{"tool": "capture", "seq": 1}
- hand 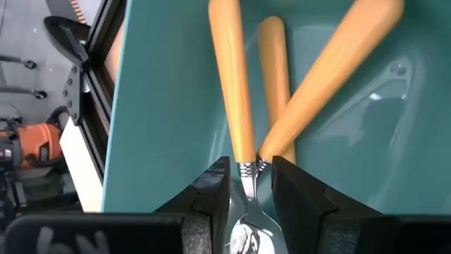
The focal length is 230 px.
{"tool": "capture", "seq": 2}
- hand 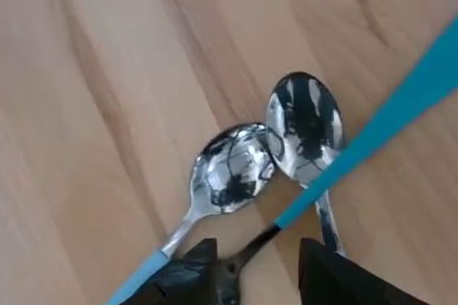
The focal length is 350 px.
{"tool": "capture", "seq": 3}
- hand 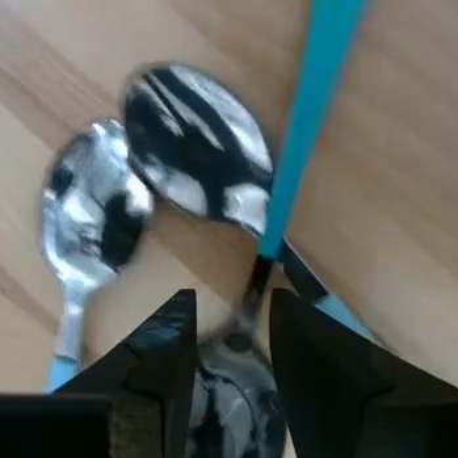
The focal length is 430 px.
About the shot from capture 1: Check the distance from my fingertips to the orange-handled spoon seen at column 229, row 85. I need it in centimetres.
The Euclidean distance from the gripper fingertips to the orange-handled spoon seen at column 229, row 85 is 4.5 centimeters.
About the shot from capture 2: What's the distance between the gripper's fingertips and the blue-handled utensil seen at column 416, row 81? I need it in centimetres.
The blue-handled utensil seen at column 416, row 81 sits 8.9 centimeters from the gripper's fingertips.
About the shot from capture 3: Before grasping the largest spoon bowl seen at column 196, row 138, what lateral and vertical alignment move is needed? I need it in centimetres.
Lining the jaws up with the largest spoon bowl seen at column 196, row 138 requires a translation of 0.9 centimeters to the left and 4.4 centimeters up.
